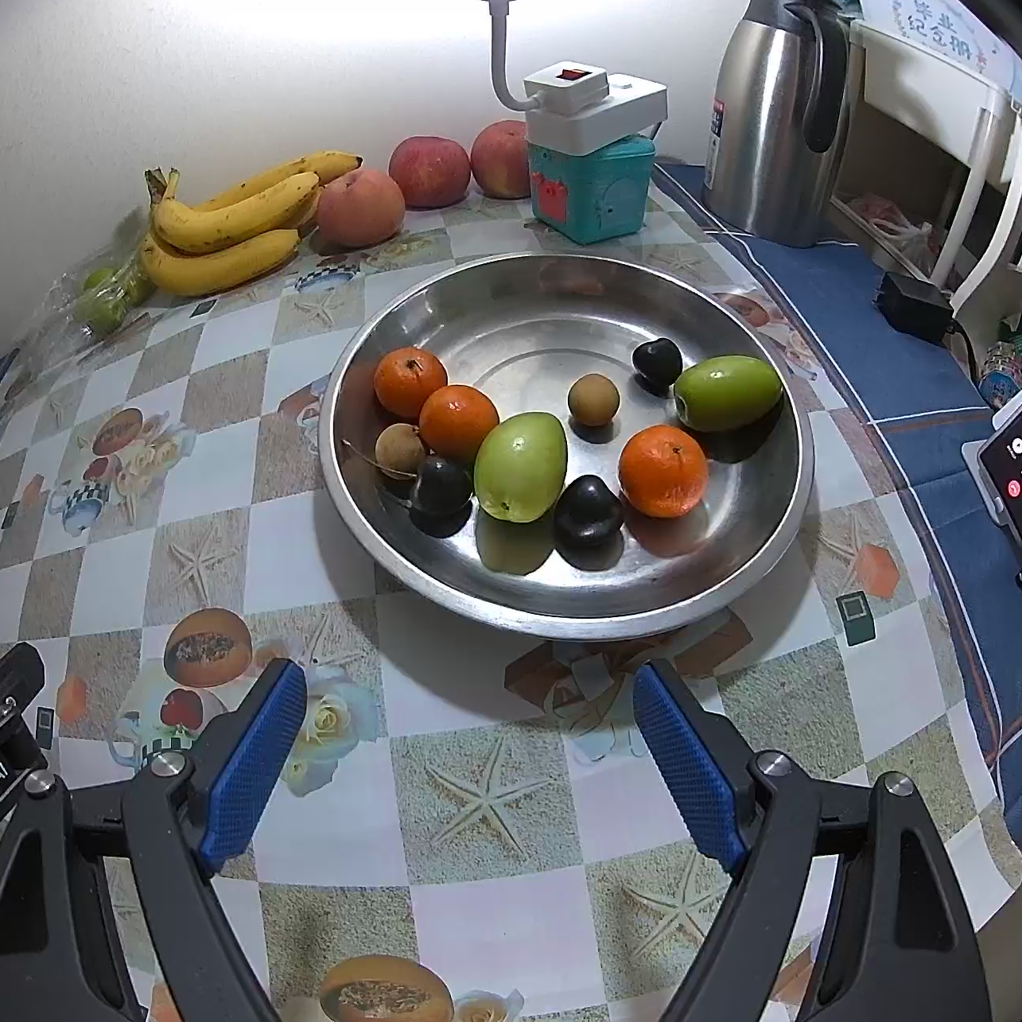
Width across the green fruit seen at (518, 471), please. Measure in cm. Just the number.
4
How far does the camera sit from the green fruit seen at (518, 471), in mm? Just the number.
184
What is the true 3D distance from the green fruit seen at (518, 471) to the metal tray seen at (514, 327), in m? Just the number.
0.13
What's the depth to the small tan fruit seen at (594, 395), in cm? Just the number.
21
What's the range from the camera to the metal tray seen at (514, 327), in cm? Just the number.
27
